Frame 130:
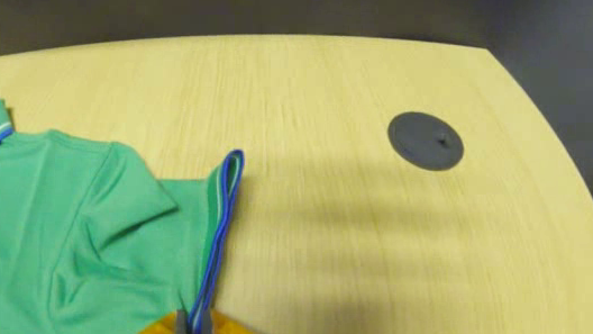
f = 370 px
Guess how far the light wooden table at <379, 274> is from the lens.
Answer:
161 millimetres
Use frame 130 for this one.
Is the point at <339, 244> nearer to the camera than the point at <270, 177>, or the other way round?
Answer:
the point at <339, 244>
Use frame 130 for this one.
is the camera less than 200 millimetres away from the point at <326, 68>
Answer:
no
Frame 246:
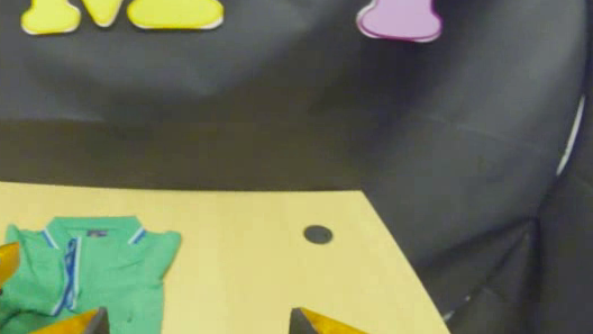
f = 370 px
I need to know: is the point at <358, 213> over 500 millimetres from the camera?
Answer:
yes
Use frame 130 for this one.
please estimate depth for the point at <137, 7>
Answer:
262 millimetres
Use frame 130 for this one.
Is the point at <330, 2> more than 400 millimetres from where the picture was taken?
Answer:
no
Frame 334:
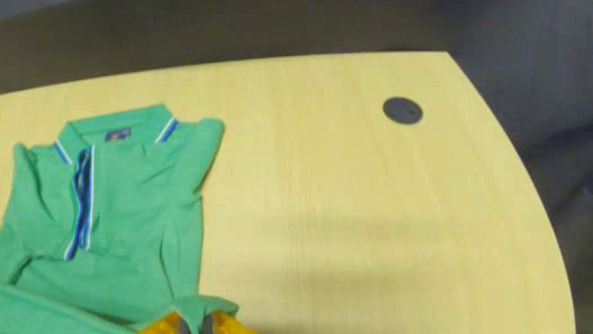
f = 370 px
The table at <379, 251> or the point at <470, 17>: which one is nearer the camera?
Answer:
the table at <379, 251>
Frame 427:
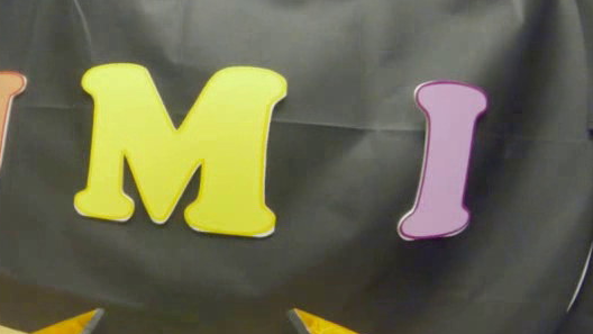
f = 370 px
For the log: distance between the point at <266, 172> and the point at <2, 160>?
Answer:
490 millimetres
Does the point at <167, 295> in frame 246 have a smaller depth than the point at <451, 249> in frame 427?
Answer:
yes
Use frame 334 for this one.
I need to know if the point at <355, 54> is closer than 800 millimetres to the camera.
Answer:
yes
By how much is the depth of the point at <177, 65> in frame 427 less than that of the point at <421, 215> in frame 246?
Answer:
166 millimetres
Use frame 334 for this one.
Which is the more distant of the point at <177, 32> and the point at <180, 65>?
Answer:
the point at <180, 65>
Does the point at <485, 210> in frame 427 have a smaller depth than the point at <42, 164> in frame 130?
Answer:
no
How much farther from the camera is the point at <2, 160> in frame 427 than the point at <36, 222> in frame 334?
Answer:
186 millimetres
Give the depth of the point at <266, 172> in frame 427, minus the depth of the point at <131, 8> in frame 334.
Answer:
178 millimetres
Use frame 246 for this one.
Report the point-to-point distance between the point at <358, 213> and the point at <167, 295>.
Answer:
407 millimetres
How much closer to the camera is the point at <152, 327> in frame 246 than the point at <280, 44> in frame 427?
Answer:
227 millimetres
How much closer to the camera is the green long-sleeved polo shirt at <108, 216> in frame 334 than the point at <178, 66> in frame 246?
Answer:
192 millimetres
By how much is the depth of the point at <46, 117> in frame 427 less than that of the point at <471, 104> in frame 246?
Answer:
111 millimetres
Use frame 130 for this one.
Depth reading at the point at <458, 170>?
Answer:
212 millimetres
